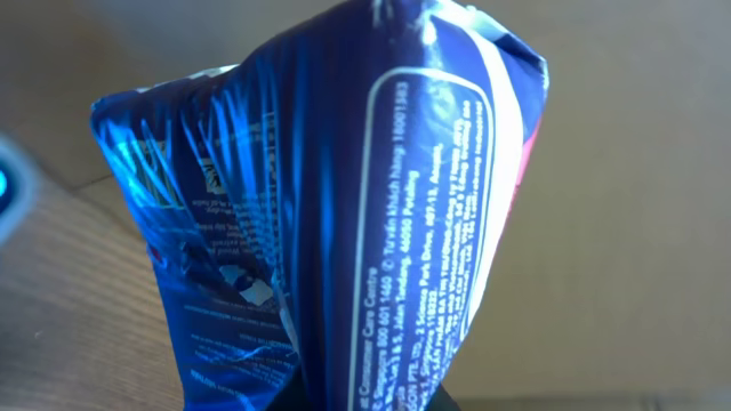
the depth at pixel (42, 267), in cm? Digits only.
23.7
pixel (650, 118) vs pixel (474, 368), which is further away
pixel (474, 368)
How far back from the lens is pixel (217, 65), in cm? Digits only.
20.8
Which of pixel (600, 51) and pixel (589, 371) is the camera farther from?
pixel (589, 371)
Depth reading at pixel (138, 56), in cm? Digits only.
20.5
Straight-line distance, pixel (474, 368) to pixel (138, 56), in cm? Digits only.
55.3
